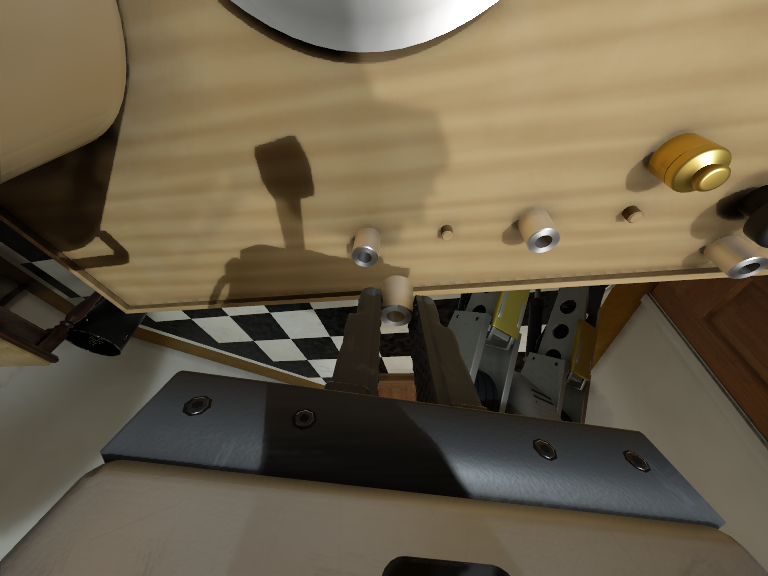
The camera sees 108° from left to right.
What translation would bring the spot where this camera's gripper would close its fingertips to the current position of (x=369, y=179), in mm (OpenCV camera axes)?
(-15, -77, 16)

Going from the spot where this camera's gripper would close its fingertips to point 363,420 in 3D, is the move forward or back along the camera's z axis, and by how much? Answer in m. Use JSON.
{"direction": "back", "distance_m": 0.095}

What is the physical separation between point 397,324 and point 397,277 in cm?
2.5

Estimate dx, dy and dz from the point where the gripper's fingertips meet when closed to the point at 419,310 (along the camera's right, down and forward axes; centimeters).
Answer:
(1.1, 0.0, -2.0)

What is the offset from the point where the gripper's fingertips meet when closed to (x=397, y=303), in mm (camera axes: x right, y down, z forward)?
(1, -3, -14)

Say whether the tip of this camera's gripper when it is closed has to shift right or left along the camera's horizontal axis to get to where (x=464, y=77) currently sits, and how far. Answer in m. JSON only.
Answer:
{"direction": "right", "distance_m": 0.031}

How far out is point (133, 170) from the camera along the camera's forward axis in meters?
0.176

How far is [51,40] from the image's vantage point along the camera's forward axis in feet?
0.330

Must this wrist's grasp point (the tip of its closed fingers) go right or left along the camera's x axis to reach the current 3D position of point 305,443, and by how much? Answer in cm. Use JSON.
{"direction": "left", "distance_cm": 2.1}

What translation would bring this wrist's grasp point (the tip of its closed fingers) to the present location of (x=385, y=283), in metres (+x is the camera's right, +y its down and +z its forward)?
(-0.005, -0.013, 0.000)

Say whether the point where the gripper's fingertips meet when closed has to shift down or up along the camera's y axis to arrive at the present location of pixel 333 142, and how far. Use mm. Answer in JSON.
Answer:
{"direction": "up", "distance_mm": 92}

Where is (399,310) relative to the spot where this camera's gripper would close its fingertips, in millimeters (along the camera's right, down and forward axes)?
(2, 1, -12)

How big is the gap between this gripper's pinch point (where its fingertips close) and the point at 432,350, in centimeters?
5.0

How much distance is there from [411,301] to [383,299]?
0.015 metres

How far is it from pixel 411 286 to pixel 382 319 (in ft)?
0.080

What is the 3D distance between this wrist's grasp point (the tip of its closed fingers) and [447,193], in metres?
0.079

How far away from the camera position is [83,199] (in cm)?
19.5

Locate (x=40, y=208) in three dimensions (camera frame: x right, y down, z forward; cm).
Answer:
(-25.2, -5.8, 20.4)

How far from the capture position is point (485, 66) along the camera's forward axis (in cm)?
12.6

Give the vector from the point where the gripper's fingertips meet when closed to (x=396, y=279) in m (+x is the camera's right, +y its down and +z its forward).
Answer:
(0.001, -0.015, -0.002)
